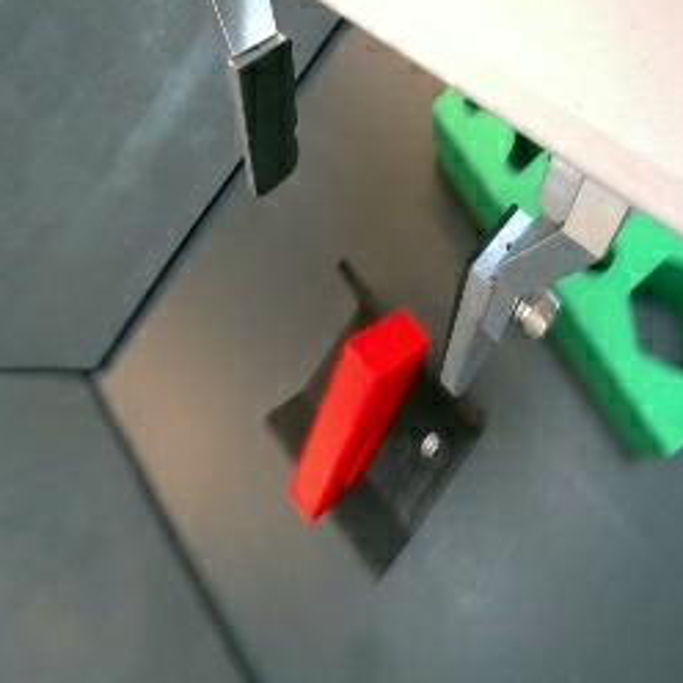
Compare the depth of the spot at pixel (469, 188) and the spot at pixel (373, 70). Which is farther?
the spot at pixel (373, 70)
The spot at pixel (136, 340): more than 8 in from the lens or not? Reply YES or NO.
YES
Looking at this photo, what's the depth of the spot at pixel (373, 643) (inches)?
approx. 12.3 in
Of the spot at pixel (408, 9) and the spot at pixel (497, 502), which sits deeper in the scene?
the spot at pixel (497, 502)
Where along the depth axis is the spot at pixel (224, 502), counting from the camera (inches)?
approx. 14.2 in
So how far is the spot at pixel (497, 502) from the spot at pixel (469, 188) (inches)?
approx. 6.9 in
